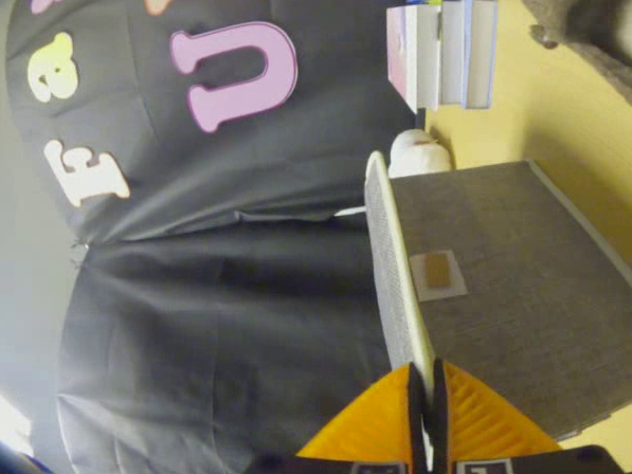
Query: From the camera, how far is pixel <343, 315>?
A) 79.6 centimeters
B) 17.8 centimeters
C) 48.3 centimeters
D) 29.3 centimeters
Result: A
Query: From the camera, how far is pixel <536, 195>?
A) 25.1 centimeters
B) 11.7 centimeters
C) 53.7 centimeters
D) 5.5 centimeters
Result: A
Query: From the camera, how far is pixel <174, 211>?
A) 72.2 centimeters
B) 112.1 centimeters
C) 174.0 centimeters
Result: B
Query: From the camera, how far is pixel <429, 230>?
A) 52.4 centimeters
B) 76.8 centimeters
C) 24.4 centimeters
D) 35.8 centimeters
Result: C
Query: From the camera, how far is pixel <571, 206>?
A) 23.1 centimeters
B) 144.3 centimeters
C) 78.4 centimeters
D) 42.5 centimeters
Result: A
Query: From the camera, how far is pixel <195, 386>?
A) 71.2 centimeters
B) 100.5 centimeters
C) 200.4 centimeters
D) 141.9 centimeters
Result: A
